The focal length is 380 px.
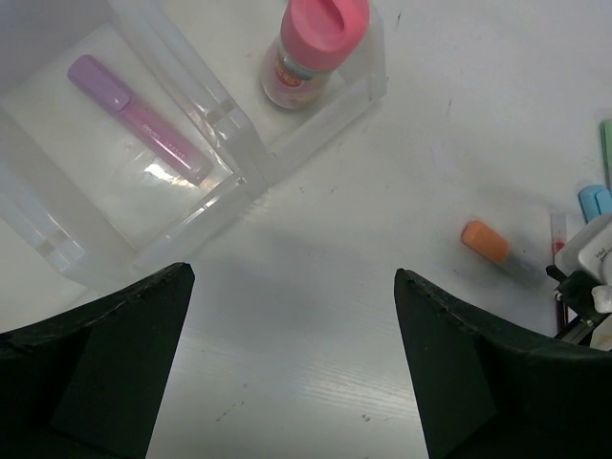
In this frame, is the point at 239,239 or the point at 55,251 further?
the point at 239,239

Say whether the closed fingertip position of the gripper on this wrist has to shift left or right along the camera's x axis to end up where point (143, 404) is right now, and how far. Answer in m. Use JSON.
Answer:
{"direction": "left", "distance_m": 0.041}

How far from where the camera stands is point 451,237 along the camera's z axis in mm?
349

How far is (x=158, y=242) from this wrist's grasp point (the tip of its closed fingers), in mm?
141

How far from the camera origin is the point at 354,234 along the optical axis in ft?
1.08

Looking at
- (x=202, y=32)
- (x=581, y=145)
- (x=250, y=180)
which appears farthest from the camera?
(x=581, y=145)

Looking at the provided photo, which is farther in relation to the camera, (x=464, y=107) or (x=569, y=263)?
(x=464, y=107)

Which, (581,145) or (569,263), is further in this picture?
(581,145)

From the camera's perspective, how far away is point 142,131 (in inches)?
10.84

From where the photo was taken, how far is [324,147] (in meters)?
0.32

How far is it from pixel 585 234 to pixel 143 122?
0.955ft

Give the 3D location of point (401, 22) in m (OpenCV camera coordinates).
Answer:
(0.082, -0.183, 0.323)

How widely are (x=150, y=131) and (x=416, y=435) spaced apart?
0.36 m

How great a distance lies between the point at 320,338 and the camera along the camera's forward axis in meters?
0.33

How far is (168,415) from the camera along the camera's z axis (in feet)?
1.01

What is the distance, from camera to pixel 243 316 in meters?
0.31

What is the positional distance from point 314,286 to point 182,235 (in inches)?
4.82

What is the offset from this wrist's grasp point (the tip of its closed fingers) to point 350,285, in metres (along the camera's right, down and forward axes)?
(0.045, 0.030, 0.183)

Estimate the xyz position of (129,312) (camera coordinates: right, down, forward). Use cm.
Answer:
(-4.7, 2.1, 10.0)

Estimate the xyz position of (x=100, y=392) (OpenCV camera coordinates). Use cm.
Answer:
(-4.8, 3.7, 8.7)

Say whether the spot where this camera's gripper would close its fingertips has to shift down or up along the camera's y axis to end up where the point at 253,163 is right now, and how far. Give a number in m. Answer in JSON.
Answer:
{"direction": "up", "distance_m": 0.063}

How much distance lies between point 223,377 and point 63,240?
171mm

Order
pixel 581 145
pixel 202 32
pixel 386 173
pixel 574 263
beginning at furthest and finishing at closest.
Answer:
pixel 581 145, pixel 386 173, pixel 202 32, pixel 574 263

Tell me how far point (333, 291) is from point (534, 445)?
0.27 metres

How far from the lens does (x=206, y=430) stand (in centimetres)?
31.6

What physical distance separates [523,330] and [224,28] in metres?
0.30

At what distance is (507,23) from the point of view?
1.130 feet
